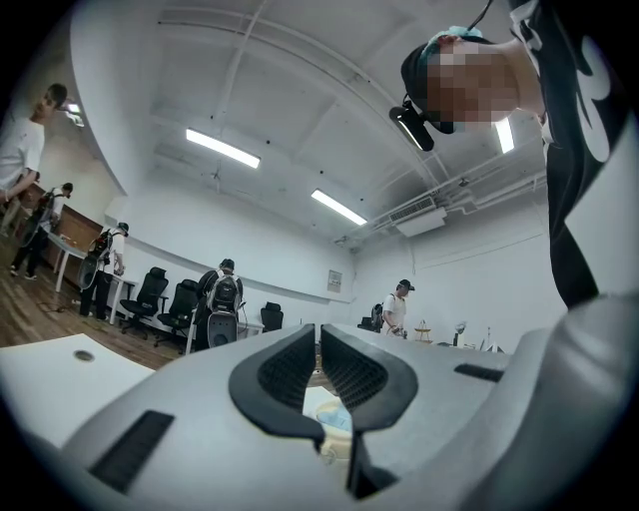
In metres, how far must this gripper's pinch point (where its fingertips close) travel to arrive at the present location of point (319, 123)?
2.405

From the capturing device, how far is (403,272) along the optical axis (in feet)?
9.789

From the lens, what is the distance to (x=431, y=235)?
8.784ft

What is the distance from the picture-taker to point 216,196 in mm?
2663

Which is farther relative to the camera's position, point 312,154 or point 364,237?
point 364,237

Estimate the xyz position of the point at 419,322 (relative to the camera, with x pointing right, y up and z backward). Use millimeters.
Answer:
(1922, -1306, -2373)

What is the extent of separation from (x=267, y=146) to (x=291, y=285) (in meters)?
2.704

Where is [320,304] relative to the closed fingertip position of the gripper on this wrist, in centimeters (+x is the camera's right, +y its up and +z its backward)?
(6.6, -118.4, -340.9)

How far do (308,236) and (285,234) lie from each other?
605 millimetres

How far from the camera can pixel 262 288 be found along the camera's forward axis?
288.2 centimetres

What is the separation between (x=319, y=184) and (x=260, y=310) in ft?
8.934

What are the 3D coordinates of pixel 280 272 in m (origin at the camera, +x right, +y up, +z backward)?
(-0.803, -0.407, -3.119)

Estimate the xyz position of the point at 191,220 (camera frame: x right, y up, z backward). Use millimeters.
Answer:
(-2396, 641, -2317)

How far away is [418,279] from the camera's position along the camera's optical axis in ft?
8.739

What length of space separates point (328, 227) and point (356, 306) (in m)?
2.194

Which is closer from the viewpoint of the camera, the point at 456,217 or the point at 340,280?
the point at 456,217

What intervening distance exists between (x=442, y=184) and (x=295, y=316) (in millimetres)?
3700

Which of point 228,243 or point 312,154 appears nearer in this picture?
point 312,154

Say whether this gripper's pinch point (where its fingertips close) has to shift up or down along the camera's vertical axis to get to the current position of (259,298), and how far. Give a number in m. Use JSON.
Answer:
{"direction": "down", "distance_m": 0.843}

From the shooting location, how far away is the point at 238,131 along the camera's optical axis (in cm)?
180.5

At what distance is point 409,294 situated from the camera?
2722mm

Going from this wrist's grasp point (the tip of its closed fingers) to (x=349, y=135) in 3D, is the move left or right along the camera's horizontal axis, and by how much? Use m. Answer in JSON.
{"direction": "right", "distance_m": 0.460}

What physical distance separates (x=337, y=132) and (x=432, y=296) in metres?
3.204

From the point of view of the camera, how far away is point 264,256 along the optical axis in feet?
9.864

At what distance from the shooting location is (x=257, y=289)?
2.823 m

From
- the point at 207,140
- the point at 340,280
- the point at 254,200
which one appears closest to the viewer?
the point at 207,140

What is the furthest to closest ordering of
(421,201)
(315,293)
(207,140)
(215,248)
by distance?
(315,293) > (215,248) > (421,201) > (207,140)
